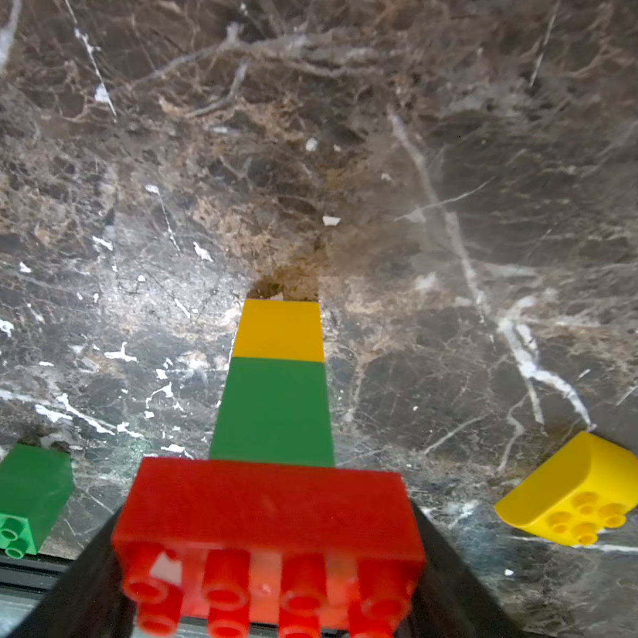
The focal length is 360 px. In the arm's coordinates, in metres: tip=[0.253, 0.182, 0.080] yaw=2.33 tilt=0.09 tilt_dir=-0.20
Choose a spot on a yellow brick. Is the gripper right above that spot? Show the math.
Yellow brick: pixel (280, 326)
Spot straight below the gripper: (269, 521)
Error right in the picture ~ 0.000 m
Error up in the picture ~ 0.021 m
Picture right, in the arm's axes = (cos(yaw), sin(yaw)) = (cos(2.33), sin(2.33)) = (-0.688, 0.725)
Picture up, in the arm's axes = (-sin(yaw), cos(yaw)) = (-0.725, -0.688)
Move = error right * picture right + error up * picture up = 0.000 * (-0.688, 0.725) + 0.021 * (-0.725, -0.688) = (-0.015, -0.014) m
New position = tip + move = (0.253, 0.182) + (-0.015, -0.014) = (0.238, 0.168) m
Length of the move = sqrt((-0.015)**2 + (-0.014)**2) = 0.021 m
Lined up (within 0.02 m)? 0.021 >= 0.02, so no
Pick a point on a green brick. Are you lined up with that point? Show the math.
Green brick: pixel (274, 426)
Spot straight below the gripper: (269, 521)
Error right in the picture ~ 0.000 m
Error up in the picture ~ 0.018 m
Picture right, in the arm's axes = (cos(yaw), sin(yaw)) = (cos(2.33), sin(2.33)) = (-0.688, 0.725)
Picture up, in the arm's axes = (-sin(yaw), cos(yaw)) = (-0.725, -0.688)
Move = error right * picture right + error up * picture up = 0.000 * (-0.688, 0.725) + 0.018 * (-0.725, -0.688) = (-0.013, -0.012) m
New position = tip + move = (0.253, 0.182) + (-0.013, -0.012) = (0.240, 0.170) m
Length of the move = sqrt((-0.013)**2 + (-0.012)**2) = 0.018 m
Lined up (within 0.02 m)? 0.018 < 0.02, so yes
